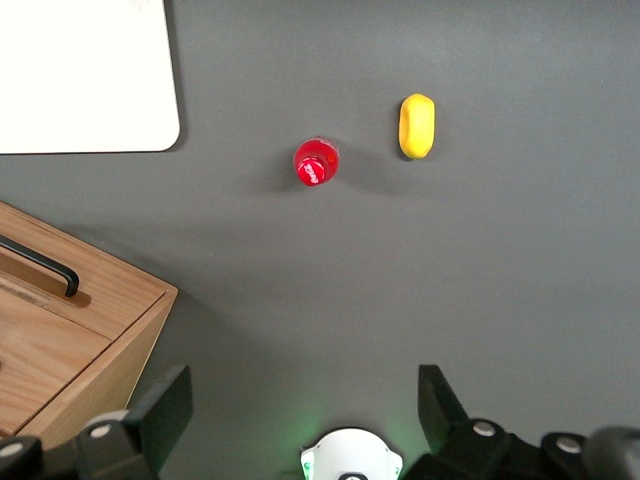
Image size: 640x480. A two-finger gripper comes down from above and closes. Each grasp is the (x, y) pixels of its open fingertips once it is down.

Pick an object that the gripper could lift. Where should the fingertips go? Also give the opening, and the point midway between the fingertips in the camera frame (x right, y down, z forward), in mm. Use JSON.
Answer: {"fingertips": [[291, 147], [338, 187]], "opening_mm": 64, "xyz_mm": [-10, -76, 402]}

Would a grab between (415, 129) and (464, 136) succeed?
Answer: No

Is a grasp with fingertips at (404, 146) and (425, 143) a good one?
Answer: No

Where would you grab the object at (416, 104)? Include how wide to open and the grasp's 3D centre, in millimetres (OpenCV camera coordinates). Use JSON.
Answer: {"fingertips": [[392, 128], [437, 125]], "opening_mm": 61, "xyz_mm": [121, -153, 518]}

